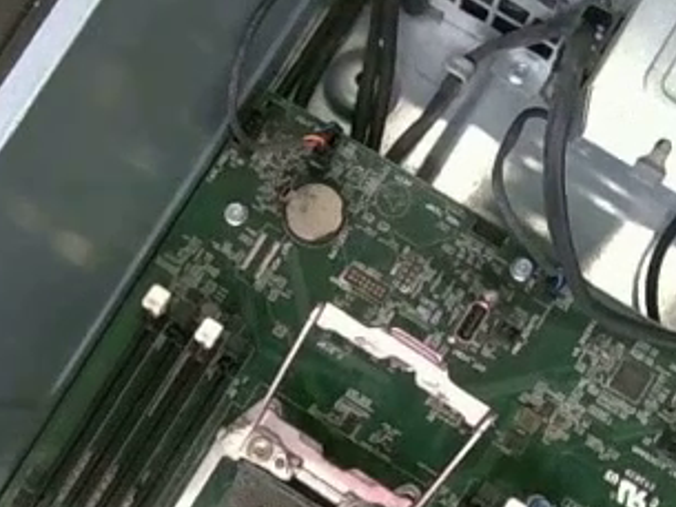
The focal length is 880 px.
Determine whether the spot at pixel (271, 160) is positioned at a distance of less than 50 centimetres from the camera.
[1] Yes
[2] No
1
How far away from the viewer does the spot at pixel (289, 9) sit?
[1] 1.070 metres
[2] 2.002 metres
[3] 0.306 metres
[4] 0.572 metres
3
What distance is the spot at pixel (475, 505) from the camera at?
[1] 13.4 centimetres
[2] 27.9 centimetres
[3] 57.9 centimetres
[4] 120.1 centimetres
2
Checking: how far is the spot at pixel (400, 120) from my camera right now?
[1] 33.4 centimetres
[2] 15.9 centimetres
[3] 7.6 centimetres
1
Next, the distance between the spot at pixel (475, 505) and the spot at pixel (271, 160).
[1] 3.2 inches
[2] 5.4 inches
2
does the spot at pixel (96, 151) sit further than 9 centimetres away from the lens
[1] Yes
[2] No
1
